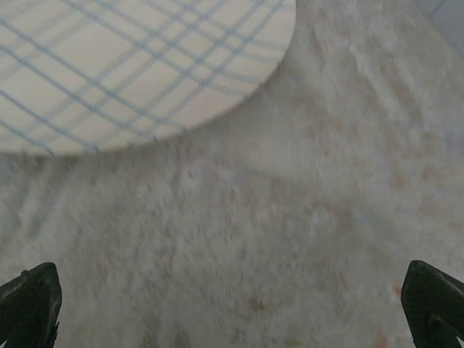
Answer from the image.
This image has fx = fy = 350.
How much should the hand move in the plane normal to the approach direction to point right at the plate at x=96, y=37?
0.07 meters left; 0.05 meters up.

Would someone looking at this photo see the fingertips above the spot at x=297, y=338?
Yes.

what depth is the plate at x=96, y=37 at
0.19 meters.

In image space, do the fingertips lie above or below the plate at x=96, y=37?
Below.

